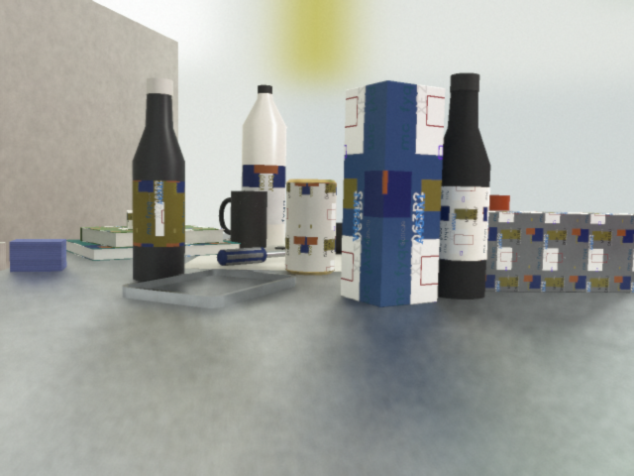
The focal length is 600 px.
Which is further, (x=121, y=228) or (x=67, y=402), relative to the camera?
(x=121, y=228)

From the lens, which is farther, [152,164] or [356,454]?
[152,164]

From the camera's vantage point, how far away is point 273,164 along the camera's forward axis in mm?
1154

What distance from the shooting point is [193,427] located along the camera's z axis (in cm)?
26.9

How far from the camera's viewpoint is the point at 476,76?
61.3cm

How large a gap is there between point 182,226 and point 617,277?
0.501 m

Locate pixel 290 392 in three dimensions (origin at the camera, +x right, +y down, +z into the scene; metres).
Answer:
(-0.014, 0.082, 0.319)

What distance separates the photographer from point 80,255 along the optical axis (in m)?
0.914

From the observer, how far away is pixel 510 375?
0.358m

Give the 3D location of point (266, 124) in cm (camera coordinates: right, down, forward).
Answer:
(-9.6, -21.7, 114.3)

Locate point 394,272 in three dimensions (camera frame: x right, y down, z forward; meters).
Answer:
(0.073, 0.032, 0.564)

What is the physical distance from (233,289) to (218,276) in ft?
0.313

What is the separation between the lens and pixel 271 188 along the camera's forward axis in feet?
3.793

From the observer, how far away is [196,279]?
689 millimetres

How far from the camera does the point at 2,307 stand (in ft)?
1.705

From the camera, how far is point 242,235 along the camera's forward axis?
3.561ft

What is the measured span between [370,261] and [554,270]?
0.776 feet

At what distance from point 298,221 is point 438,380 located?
434mm

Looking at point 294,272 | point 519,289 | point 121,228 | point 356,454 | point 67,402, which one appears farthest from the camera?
point 121,228

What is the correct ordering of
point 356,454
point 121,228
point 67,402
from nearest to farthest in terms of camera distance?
point 356,454 < point 67,402 < point 121,228

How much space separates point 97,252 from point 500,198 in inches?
23.30

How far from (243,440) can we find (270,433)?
0.045ft
